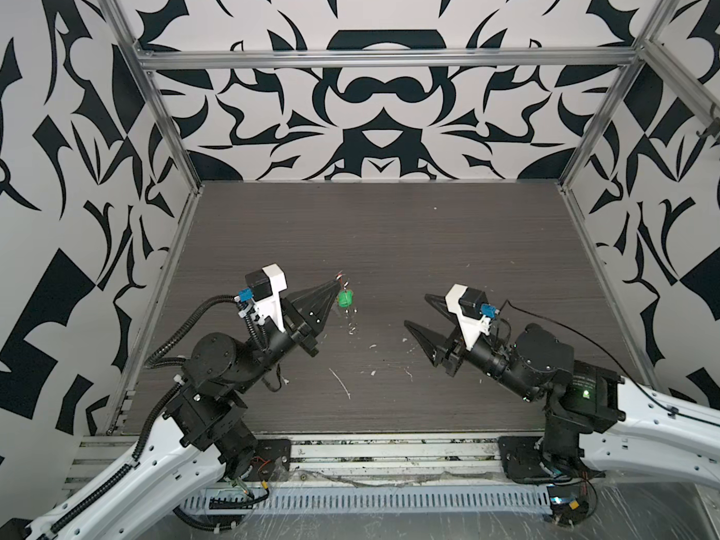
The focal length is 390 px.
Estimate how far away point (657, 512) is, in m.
0.700
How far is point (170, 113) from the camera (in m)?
1.083
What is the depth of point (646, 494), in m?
0.714
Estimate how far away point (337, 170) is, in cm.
124.2
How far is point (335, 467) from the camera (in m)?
0.742
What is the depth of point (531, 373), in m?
0.481
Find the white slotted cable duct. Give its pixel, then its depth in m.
(489, 498), 0.716 m
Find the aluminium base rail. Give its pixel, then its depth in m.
(396, 462), 0.758 m
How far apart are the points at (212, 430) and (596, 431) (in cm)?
50.7
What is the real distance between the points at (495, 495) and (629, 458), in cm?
25.2
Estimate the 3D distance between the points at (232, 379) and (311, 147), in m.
0.791
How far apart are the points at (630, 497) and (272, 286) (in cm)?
76.0
